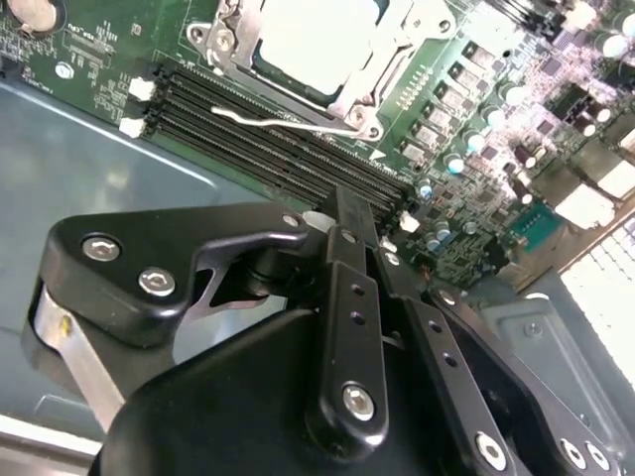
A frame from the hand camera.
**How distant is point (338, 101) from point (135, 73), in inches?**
4 inches.

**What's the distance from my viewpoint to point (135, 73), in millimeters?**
173 millimeters.

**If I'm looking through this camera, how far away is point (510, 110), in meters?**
0.19 meters.

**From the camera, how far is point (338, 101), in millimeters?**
184 millimeters.

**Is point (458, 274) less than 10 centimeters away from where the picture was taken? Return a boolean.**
False

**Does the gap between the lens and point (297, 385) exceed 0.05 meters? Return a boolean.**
True

